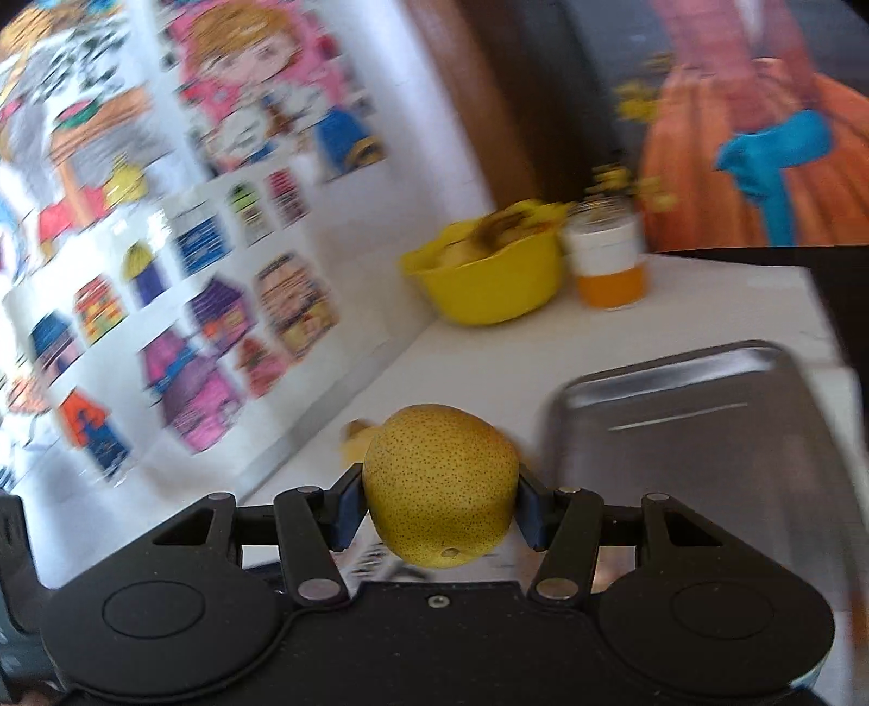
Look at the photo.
If the robot picked up the dull orange-yellow round fruit at <439, 471>, it would carry it to the metal tray at <725, 430> by moving it to the right in the frame.
In distance from the camera, the dull orange-yellow round fruit at <439, 471> compared with the metal tray at <725, 430> is closer.
